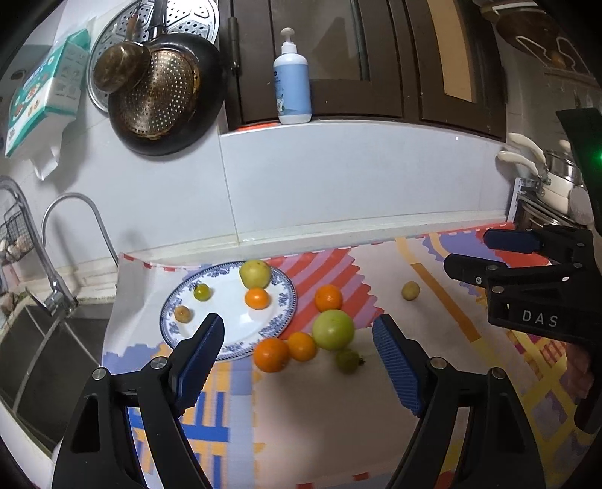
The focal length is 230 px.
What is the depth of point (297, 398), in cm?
20.9
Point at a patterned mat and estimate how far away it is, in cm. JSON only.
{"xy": [339, 413], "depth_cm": 18.9}
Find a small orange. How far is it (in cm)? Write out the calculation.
Pixel: (257, 298)
Endpoints: (244, 298), (270, 298)
Size in the image = 270 − 244 = 26 px
Actual size ≈ 3.7 cm
Depth = focal length × actual size ÷ size in the image = 230 × 3.7 ÷ 26 = 32.7 cm
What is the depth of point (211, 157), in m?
0.346
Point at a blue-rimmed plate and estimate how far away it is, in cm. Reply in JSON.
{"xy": [278, 320], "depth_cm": 29.8}
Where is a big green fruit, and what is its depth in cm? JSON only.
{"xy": [333, 330], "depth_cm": 23.9}
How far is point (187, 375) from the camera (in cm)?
6.8
